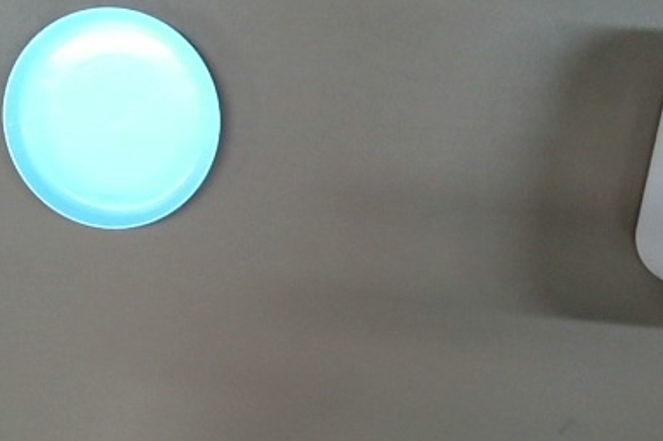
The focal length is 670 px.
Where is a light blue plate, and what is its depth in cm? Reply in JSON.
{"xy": [112, 118], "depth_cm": 57.9}
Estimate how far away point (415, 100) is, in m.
0.57
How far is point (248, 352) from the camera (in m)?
0.63
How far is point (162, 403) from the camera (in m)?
0.64
